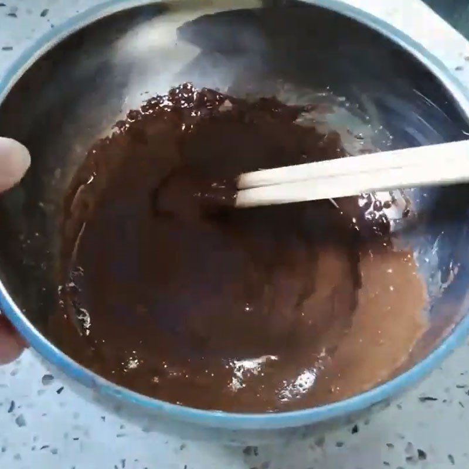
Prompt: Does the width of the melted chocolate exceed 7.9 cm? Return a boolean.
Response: True

